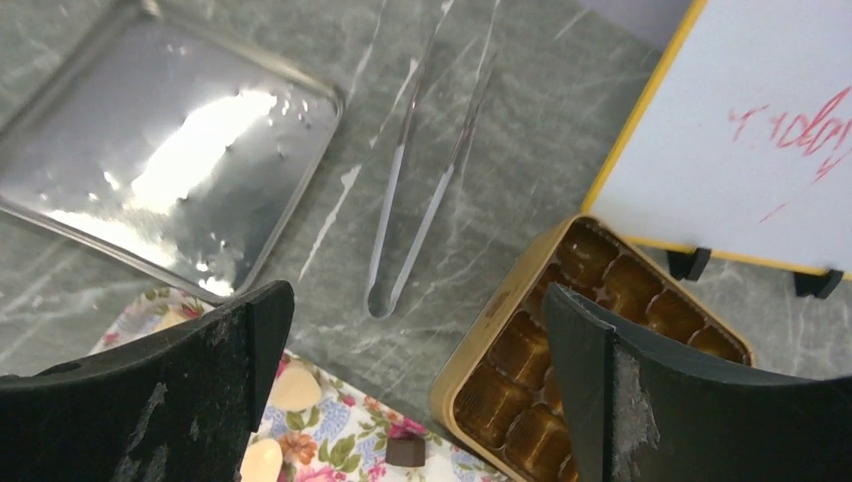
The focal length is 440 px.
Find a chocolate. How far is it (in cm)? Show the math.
Position in the image: (406, 447)
Edge pixels: (386, 450), (425, 450)
Span in pixels = 425 − 386 = 39 px
Real span ≈ 2.6 cm
Depth = focal length × real span / span in pixels = 440 × 2.6 / 39 = 29.3 cm
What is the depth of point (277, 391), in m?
0.28
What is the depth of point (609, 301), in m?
0.31
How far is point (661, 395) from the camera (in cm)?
7.3
